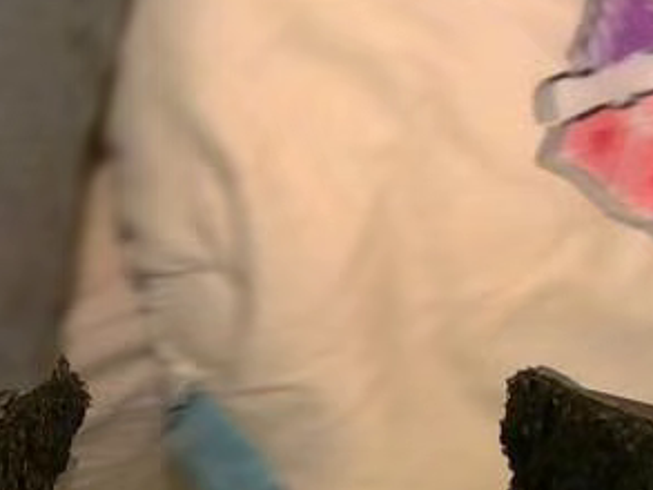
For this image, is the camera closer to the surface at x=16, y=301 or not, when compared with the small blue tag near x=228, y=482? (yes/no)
Yes.

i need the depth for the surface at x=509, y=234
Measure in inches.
It's roughly 12.5 inches from the lens.

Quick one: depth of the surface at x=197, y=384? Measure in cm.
It's about 31.2 centimetres away.

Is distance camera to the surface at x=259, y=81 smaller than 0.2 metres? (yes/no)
No.

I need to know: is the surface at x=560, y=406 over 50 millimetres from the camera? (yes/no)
Yes.

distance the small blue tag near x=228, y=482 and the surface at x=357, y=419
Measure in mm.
Looks like 52 millimetres.

